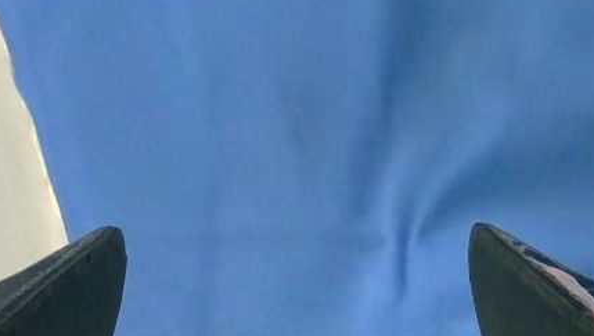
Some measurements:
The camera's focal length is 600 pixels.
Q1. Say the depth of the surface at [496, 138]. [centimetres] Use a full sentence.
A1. The camera is separated from the surface at [496, 138] by 21.5 cm.

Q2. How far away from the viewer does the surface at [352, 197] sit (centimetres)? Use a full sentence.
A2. The camera is separated from the surface at [352, 197] by 24.2 cm.

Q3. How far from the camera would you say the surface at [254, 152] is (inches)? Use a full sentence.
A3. From the lens, the surface at [254, 152] is about 10.1 in away.

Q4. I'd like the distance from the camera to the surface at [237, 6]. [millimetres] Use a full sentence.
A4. Relative to the camera, the surface at [237, 6] sits at a depth of 243 mm.

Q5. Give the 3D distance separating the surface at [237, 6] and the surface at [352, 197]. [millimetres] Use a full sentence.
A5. In the real scene, the surface at [237, 6] and the surface at [352, 197] are separated by 91 mm, point to point.

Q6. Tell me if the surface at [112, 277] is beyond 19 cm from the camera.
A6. No

